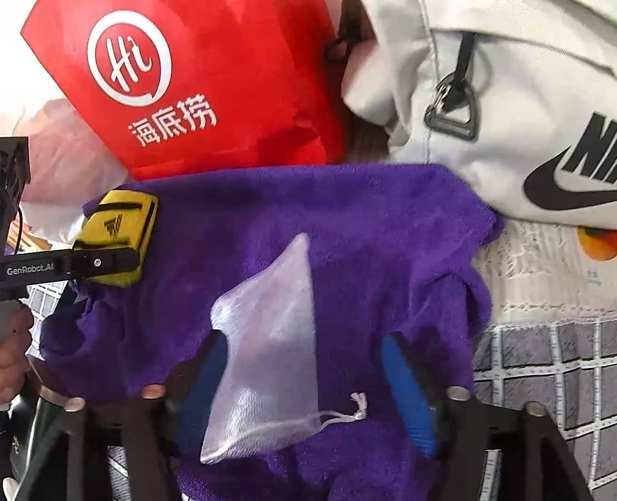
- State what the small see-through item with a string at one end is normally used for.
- Holding small items
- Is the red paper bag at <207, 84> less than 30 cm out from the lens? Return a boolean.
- true
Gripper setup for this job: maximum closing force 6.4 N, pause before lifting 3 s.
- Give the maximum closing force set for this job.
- 6.4 N
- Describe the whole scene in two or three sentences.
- A purple cloth is spread out with a whitish mesh drawstring pouch lying on it, and the jaws of a gripper reach in from the bottom edge. Behind it are a red bag with a round white logo and a pale bag with a black Nike logo. At the left, another gripper-like arm is beside a small yellow item, and a grey and white checked fabric shows at the lower right.
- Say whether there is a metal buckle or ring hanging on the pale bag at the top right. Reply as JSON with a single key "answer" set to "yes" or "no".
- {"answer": "yes"}
